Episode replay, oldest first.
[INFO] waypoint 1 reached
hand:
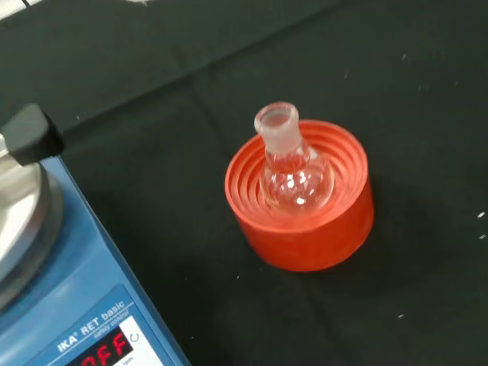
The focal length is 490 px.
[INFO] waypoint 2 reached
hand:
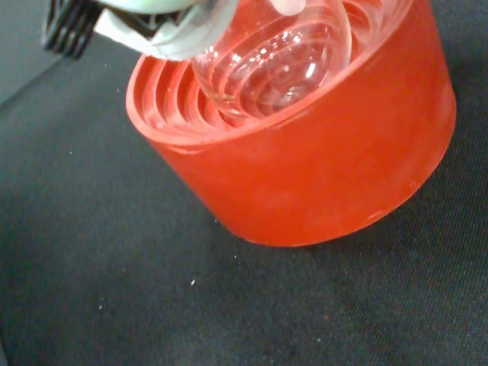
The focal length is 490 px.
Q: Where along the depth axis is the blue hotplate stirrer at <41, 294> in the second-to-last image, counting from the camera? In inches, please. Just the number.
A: 12
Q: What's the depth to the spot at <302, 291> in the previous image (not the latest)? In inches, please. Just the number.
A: 13
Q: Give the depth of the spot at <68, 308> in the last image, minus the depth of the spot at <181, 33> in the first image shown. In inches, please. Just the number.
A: -15
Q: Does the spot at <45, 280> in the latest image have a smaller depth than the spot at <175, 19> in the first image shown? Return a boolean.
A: True
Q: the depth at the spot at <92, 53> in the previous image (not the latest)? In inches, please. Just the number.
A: 23
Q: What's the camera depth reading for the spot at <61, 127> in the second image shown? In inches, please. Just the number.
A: 11
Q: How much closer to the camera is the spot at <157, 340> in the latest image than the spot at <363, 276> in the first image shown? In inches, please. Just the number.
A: 6
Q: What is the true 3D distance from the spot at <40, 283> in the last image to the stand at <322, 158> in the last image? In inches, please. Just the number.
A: 5
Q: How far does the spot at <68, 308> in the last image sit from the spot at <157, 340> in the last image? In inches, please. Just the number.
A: 2
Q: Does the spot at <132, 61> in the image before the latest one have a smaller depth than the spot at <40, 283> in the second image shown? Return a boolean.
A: False
